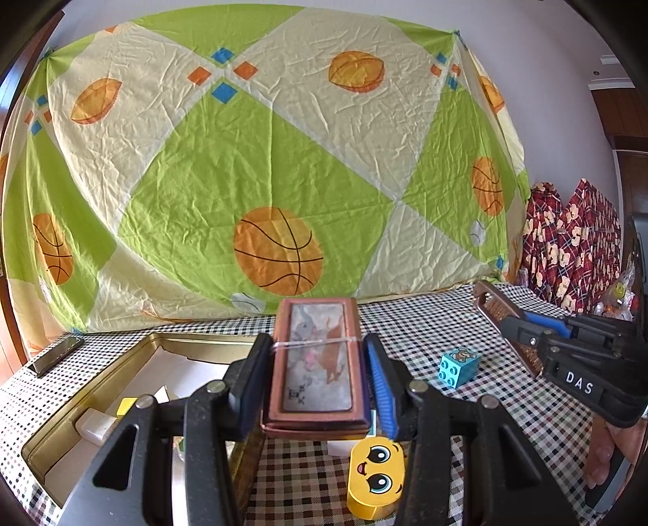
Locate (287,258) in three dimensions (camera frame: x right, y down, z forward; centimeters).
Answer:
(-5.0, -3.2, 42.6)

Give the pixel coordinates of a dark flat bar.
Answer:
(55, 356)

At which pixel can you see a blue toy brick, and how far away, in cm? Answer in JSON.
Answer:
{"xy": [458, 366], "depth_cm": 22.5}

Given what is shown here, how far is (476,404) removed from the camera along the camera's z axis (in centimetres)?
6.6

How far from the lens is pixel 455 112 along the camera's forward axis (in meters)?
0.444

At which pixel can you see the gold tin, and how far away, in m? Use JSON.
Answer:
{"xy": [190, 342], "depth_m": 0.301}

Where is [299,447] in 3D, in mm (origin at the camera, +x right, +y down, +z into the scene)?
(-15, 150, 179)

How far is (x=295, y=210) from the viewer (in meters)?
0.412

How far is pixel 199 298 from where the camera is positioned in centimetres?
42.7

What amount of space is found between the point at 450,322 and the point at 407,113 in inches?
17.19

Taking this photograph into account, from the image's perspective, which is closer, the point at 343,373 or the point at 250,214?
the point at 343,373

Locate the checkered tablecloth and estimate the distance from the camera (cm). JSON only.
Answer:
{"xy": [409, 328], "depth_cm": 38.9}

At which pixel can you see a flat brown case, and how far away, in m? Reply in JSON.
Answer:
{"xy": [317, 364], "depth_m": 0.099}

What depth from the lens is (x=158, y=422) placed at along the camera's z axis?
6.0cm

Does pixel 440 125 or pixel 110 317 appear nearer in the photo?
pixel 110 317

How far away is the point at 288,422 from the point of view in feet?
0.263

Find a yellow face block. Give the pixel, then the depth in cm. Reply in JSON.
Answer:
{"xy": [374, 479], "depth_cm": 11.6}

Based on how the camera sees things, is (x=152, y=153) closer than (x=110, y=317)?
Yes

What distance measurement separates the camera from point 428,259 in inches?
19.56

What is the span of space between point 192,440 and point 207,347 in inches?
10.94

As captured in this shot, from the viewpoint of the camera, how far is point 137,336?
0.385 m

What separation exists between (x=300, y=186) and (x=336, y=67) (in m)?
0.279

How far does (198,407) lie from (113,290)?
1.560 ft
